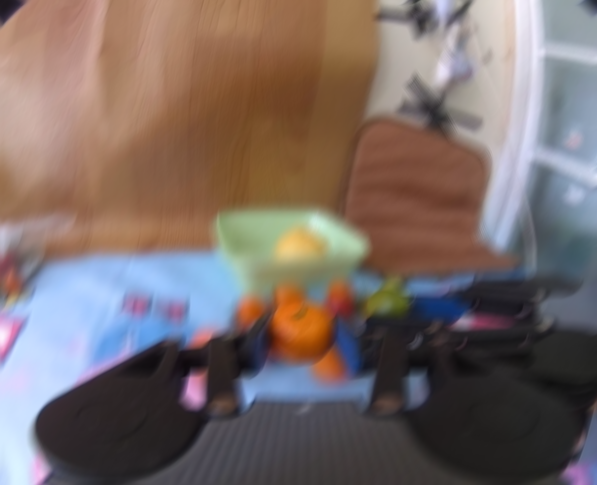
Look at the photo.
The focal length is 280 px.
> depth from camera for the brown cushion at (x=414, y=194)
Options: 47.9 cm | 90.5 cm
47.9 cm
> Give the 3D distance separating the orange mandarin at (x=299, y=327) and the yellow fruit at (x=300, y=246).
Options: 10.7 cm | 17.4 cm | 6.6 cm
17.4 cm
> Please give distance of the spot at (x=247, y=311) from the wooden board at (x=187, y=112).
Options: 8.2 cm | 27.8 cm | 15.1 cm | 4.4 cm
27.8 cm
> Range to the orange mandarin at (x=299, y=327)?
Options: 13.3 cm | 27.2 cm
13.3 cm
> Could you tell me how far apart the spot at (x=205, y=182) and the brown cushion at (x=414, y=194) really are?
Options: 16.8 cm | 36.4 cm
36.4 cm
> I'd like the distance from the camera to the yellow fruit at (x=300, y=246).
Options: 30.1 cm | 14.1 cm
30.1 cm
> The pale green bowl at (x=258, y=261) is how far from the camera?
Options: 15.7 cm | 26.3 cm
26.3 cm
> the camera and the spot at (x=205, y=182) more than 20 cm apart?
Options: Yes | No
Yes
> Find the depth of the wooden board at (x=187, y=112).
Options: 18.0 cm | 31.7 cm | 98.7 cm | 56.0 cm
31.7 cm
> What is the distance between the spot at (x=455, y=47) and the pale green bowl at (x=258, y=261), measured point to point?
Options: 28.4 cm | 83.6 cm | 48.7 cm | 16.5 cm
48.7 cm
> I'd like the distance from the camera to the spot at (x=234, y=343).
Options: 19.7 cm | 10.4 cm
10.4 cm
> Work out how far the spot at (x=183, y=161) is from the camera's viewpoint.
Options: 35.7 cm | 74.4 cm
35.7 cm
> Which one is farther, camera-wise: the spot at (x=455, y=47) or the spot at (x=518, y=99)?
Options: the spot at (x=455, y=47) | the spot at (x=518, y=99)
the spot at (x=518, y=99)
